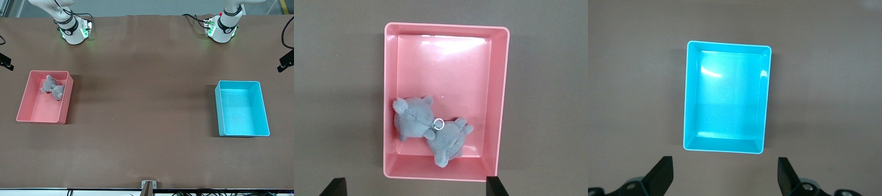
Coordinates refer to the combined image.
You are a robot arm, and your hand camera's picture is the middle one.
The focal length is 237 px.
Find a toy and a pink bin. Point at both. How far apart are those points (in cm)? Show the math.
Toy: at (427, 128), depth ≈ 52.5 cm
Pink bin: at (448, 64), depth ≈ 55.9 cm
Gap across the image ≈ 15.4 cm
Depth gap = 55.9 - 52.5 = 3.4 cm
Total distance = sqrt(gap across the image^2 + depth gap^2) = sqrt(15.4^2 + 3.4^2) = 15.8 cm
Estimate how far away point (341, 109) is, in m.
0.579
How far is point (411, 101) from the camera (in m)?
0.522
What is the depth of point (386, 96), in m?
0.479
